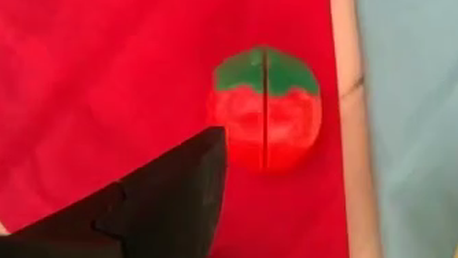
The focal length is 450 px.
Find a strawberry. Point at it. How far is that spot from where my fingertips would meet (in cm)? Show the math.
Where the fingertips would meet: at (336, 146), depth ≈ 11.0 cm
Strawberry: at (265, 107), depth ≈ 15.1 cm
Ahead = object depth - fingertip depth = 15.1 - 11.0 = 4.1 cm
Right of the fingertips ≈ -2.0 cm
Down from the fingertips ≈ -0.6 cm
Straight-line distance = √(ahead² + right² + down²) = √(4.1² + (-2.0)² + (-0.6)²) = 4.6 cm
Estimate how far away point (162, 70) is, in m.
0.189
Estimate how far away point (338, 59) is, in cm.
18.9
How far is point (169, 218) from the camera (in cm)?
8.3
